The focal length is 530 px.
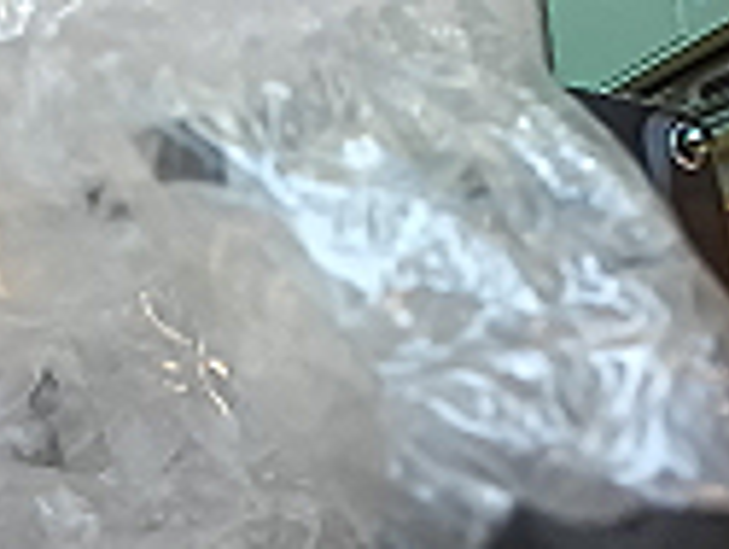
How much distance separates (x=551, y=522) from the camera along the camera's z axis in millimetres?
80

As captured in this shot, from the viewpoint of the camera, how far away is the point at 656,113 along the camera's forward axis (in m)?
0.635

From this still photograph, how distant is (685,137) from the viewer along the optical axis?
63.9cm

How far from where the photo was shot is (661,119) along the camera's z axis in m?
0.636

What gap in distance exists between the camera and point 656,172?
0.618m

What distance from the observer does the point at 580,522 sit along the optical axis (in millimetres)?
77

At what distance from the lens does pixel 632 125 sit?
0.624 m

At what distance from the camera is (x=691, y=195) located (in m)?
0.627

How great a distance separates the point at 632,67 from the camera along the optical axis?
2.900 feet
